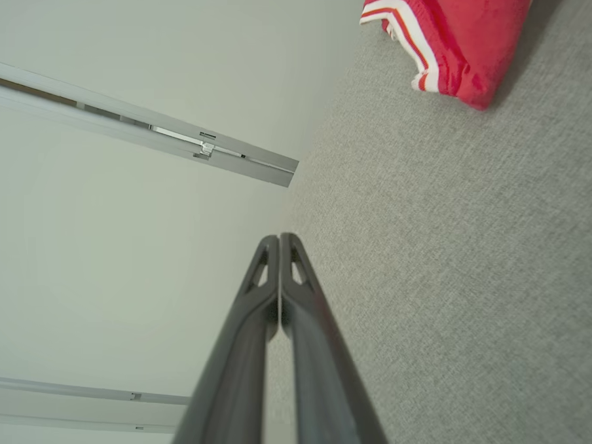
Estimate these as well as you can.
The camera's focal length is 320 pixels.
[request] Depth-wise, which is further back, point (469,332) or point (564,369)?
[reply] point (469,332)
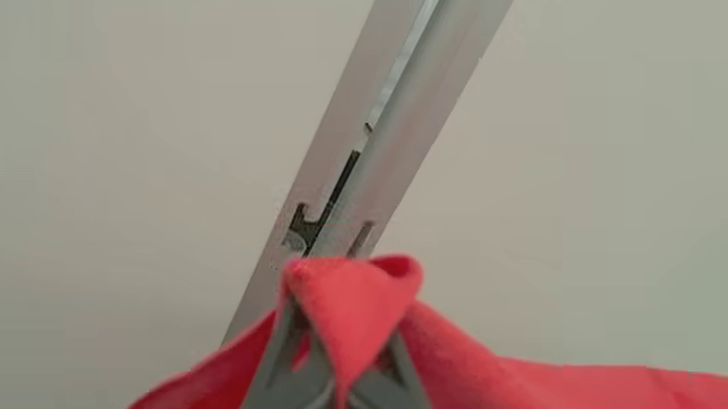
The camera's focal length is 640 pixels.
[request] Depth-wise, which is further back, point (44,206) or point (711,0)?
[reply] point (711,0)
